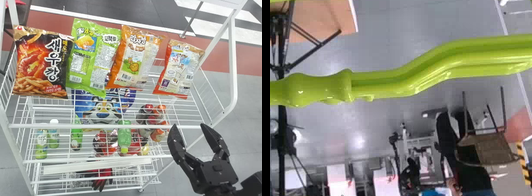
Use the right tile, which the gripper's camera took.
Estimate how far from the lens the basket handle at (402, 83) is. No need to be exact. About 16 cm
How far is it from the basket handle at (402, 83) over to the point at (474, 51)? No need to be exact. About 4 cm
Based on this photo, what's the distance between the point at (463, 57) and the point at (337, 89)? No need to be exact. About 6 cm
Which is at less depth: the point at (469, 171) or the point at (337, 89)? The point at (337, 89)
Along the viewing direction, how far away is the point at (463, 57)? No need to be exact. About 16 cm
